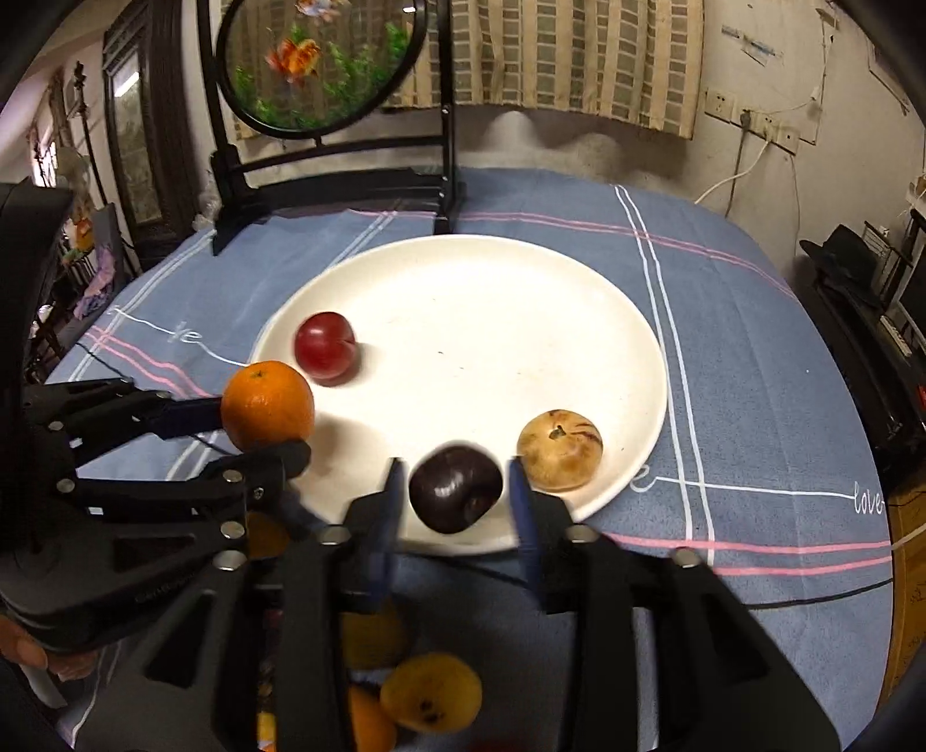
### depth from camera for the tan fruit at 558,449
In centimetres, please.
15.0 cm

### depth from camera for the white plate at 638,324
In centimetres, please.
21.2 cm

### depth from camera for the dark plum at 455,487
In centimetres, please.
10.7 cm

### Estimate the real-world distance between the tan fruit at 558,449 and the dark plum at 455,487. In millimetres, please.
62 mm

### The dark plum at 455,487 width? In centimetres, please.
3.1 cm

